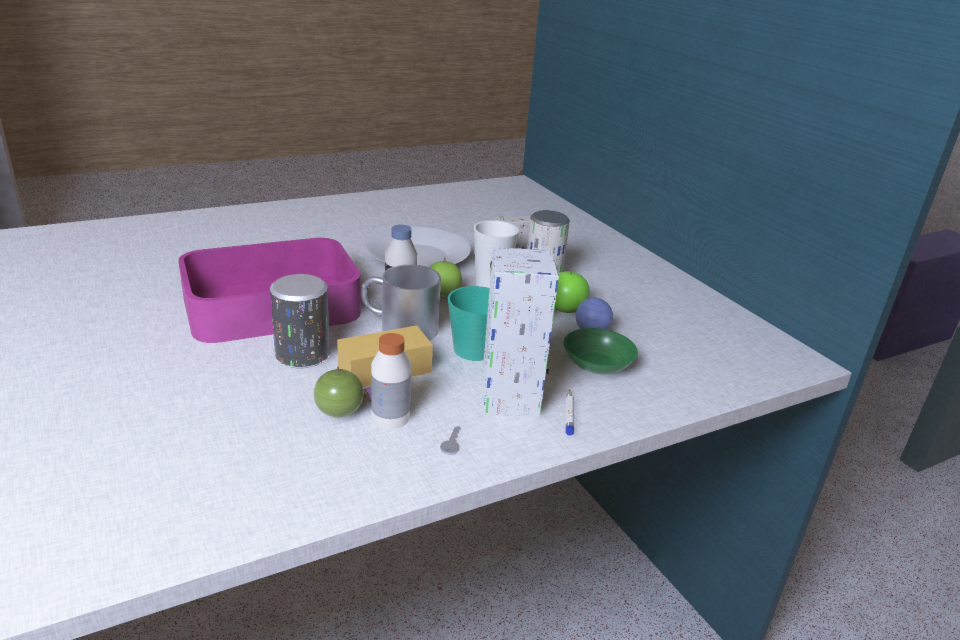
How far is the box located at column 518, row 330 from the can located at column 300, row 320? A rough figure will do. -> The Euclidean distance from the box located at column 518, row 330 to the can located at column 300, row 320 measures 292 millimetres.
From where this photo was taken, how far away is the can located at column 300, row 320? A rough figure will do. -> The distance between the lens and the can located at column 300, row 320 is 965 millimetres.
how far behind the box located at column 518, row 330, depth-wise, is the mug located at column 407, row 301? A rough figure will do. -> The camera's distance to the mug located at column 407, row 301 is greater than its distance to the box located at column 518, row 330 by 162 millimetres.
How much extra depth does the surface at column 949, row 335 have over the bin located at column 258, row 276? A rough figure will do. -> The surface at column 949, row 335 is more remote from the camera than the bin located at column 258, row 276 by 1415 millimetres.
